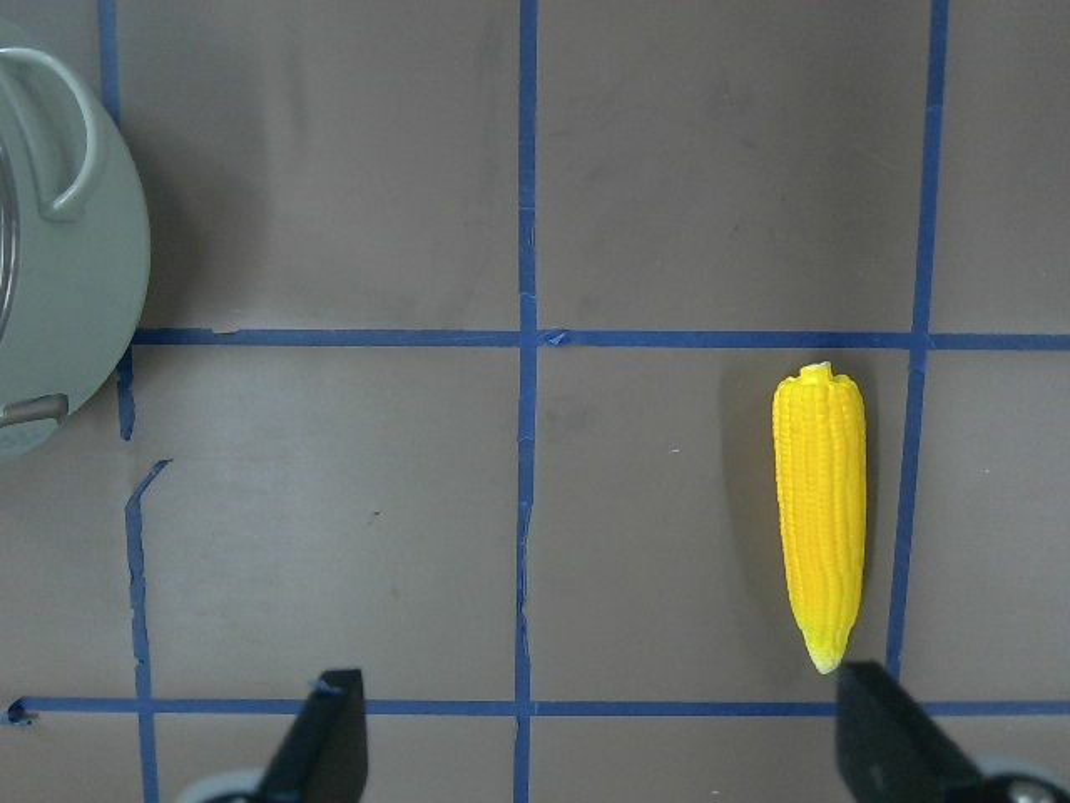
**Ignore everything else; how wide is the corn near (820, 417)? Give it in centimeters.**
4.6 centimeters

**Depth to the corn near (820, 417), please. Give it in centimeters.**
42.8 centimeters

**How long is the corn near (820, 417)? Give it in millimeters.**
183 millimeters

